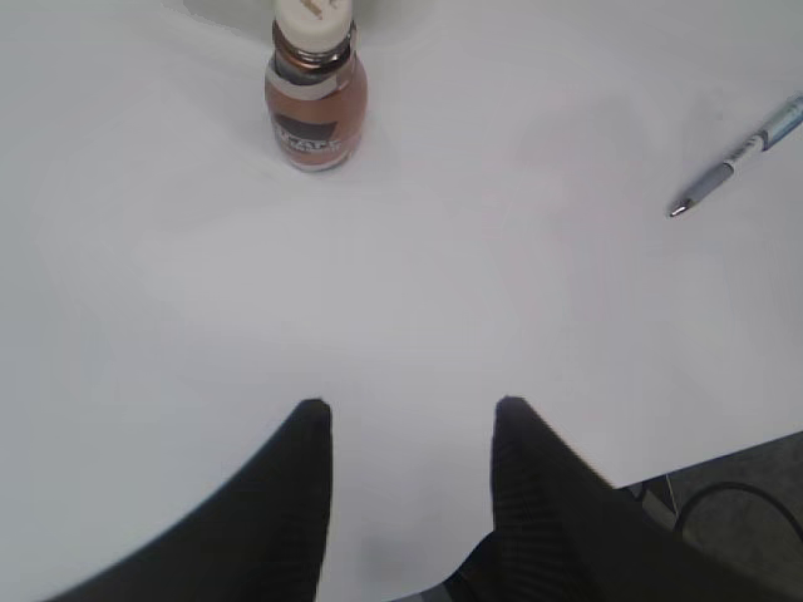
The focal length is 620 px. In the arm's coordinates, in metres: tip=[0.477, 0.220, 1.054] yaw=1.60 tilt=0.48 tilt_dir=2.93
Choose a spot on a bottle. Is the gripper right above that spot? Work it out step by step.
Bottle: at (316, 82)
Spot straight below the gripper: (353, 370)
Error right in the picture ≈ -0.025 m
Error up in the picture ≈ 0.143 m
Picture right, in the arm's axes = (cos(yaw), sin(yaw)) = (cos(1.60), sin(1.60)) = (-0.029, 1.000)
Picture up, in the arm's axes = (-sin(yaw), cos(yaw)) = (-1.000, -0.029)
Move = error right × picture right + error up × picture up = -0.025 × (-0.029, 1.000) + 0.143 × (-1.000, -0.029) = (-0.142, -0.029) m
Target = tip + move = (0.477, 0.220) + (-0.142, -0.029) = (0.335, 0.191) m
Length of the move = √((-0.142)² + (-0.029)²) = 0.145 m
Lined up (within 0.02 m)? 0.145 ≥ 0.02, so no
